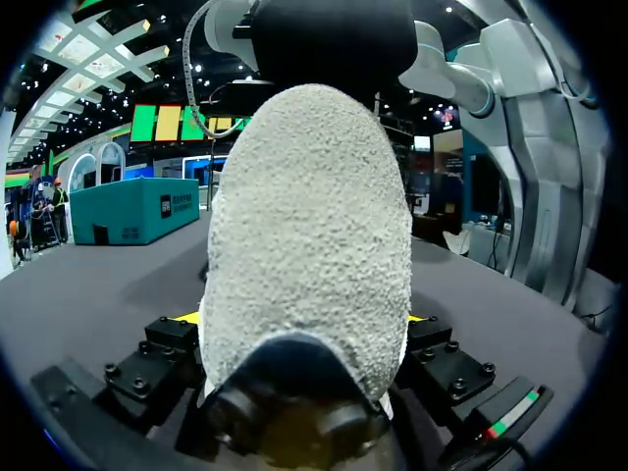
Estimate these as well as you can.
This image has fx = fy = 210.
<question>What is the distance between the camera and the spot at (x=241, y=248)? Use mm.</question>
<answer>52 mm</answer>
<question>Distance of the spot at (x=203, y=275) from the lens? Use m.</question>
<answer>0.234 m</answer>
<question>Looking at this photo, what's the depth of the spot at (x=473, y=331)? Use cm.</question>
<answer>12.0 cm</answer>
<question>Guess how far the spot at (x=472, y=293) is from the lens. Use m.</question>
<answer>0.181 m</answer>
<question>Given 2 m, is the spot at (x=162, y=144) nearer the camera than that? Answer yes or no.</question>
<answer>No</answer>
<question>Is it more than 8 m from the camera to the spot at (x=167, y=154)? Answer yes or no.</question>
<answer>No</answer>
